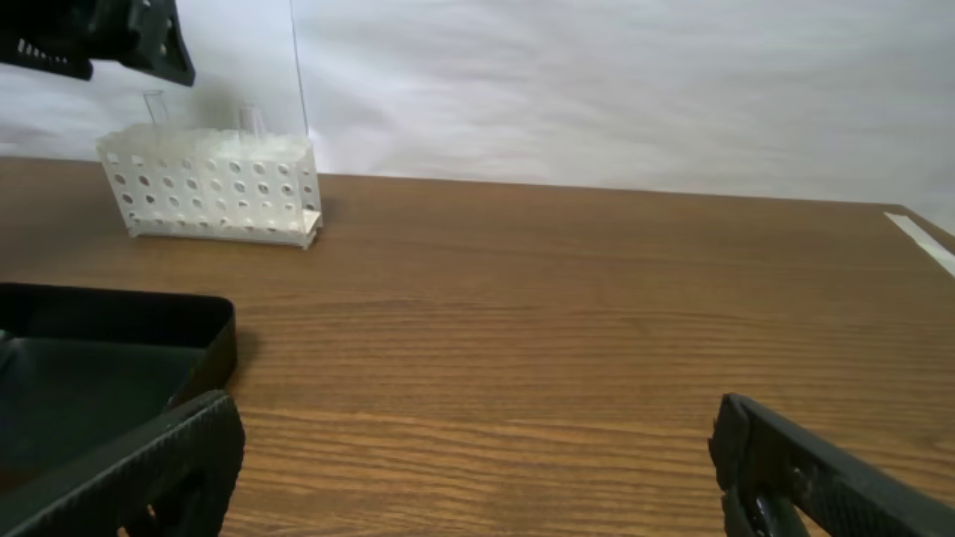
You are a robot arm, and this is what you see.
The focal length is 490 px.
Input: Rotating the image by a half turn, which half holds the white perforated rack @ (x=206, y=184), right or left?
Output: Right
Input: Suppose the white perforated rack @ (x=206, y=184) and a cup placed at the exact middle of the image trade positions. Which way does the cup travel, right or left?
Output: Left
